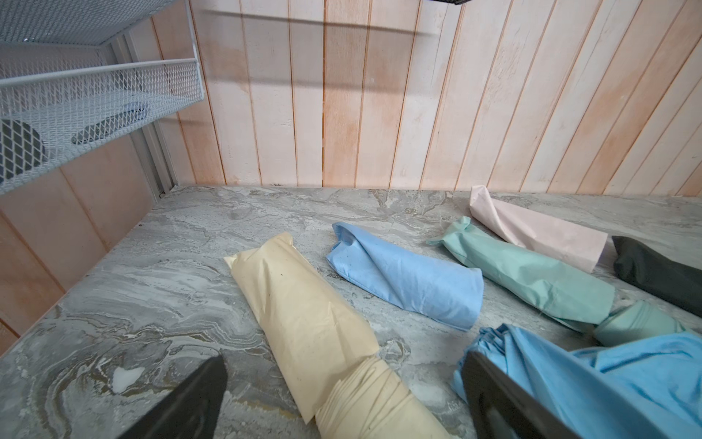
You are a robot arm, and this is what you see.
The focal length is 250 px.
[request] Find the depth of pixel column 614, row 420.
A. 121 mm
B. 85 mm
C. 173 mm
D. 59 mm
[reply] A.
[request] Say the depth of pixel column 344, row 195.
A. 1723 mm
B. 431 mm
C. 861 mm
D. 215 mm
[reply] B.
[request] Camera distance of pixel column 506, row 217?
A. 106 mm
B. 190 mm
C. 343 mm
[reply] C.
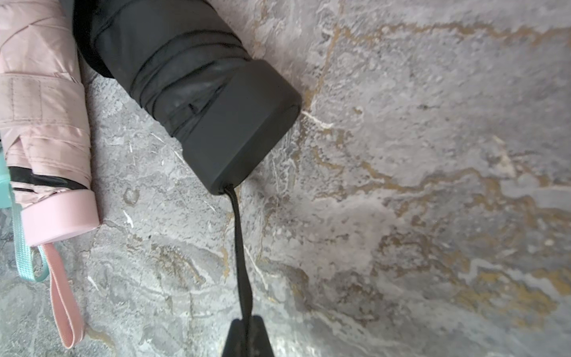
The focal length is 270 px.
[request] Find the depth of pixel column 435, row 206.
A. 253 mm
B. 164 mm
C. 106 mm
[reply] C.
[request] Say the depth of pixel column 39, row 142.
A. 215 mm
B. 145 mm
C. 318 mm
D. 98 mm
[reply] B.
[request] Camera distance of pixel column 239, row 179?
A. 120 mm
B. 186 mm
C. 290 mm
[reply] A.
